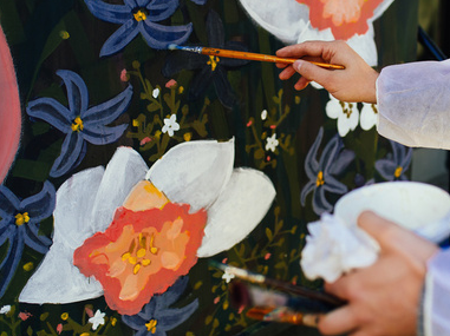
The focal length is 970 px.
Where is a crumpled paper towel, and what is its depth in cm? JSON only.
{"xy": [336, 249], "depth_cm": 75.0}
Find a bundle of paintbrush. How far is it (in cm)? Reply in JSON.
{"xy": [275, 298], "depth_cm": 77.0}
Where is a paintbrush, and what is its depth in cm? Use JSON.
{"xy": [250, 56], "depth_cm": 108.8}
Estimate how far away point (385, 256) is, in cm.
76.4
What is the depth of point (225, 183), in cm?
122.6
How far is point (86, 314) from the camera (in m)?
1.079
